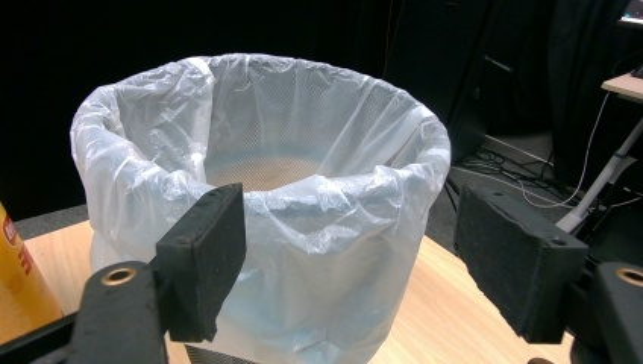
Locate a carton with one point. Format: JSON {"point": null}
